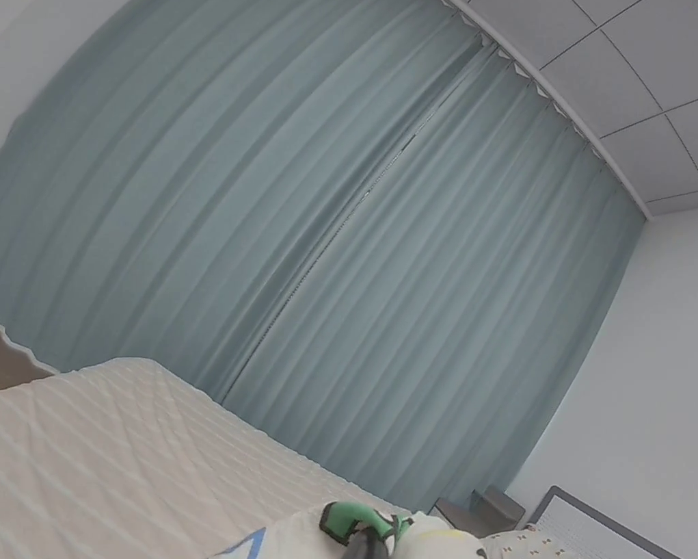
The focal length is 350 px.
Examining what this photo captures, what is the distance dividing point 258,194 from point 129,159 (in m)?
0.63

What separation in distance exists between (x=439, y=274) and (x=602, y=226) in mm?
1299

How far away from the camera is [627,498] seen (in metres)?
1.07

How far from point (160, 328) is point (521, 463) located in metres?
2.09

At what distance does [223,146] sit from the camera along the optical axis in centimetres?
158.3

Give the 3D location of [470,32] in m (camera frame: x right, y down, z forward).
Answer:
(0.693, -1.551, 1.926)

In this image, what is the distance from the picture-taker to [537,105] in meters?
1.99

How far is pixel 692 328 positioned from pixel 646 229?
1074 millimetres

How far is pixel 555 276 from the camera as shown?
6.246ft

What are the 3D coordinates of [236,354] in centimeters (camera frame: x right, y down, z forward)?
(-50.2, 31.8, 151.6)

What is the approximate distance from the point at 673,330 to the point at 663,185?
1.09 metres

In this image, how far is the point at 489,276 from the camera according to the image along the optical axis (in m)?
1.81

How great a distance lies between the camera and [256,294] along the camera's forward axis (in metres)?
1.56

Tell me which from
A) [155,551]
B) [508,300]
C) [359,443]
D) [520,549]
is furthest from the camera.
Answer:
[508,300]

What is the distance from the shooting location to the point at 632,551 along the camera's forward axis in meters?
0.87

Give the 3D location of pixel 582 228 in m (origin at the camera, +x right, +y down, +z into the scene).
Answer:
(1.461, -0.372, 1.981)

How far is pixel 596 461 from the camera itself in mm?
1352

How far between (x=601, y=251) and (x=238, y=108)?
7.452 ft

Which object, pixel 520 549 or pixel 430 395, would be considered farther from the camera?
pixel 430 395

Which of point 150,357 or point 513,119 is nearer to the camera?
point 150,357

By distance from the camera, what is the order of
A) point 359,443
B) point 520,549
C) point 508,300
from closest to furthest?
point 520,549, point 359,443, point 508,300

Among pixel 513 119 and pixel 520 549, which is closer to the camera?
pixel 520 549

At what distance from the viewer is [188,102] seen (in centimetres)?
156.1
